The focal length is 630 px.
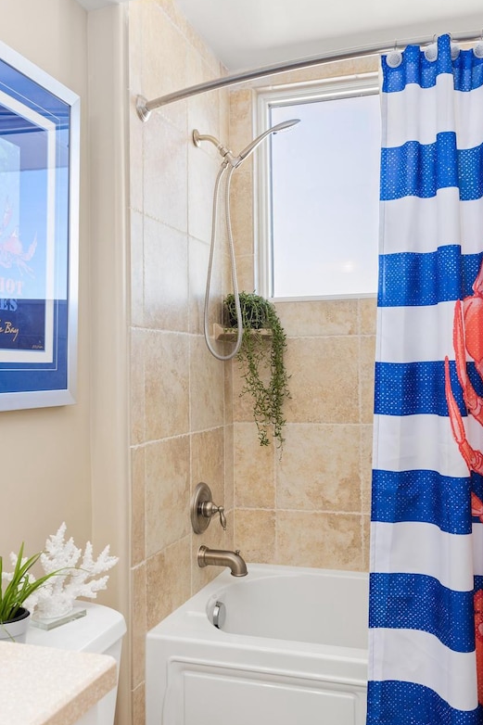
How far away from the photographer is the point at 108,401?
182 centimetres

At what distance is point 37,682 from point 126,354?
1.20 m

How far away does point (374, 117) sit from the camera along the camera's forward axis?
266cm

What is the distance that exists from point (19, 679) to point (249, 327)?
192 centimetres

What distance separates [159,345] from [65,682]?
1416mm

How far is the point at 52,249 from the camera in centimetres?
158

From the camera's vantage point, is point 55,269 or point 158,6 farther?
point 158,6

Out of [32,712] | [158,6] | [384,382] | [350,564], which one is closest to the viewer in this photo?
[32,712]

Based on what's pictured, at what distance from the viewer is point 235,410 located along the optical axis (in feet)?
8.96

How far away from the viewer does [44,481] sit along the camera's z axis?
1.63 meters

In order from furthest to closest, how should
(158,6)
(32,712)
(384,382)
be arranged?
(158,6) > (384,382) > (32,712)

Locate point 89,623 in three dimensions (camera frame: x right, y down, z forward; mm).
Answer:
(-347, 597, 1445)

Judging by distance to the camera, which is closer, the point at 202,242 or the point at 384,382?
the point at 384,382

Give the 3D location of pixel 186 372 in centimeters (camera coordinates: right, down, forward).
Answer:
(-19, 3, 225)

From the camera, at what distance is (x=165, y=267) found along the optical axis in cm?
210

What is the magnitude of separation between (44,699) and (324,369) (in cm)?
205

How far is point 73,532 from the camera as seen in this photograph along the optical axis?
1.74 m

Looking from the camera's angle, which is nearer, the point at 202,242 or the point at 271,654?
the point at 271,654

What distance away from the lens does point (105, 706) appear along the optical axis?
1417 millimetres

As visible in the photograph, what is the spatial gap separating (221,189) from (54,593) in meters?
1.76

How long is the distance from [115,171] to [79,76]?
0.28 m

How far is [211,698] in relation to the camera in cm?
184

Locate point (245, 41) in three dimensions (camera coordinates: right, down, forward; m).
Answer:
(0.02, -1.27, 2.52)
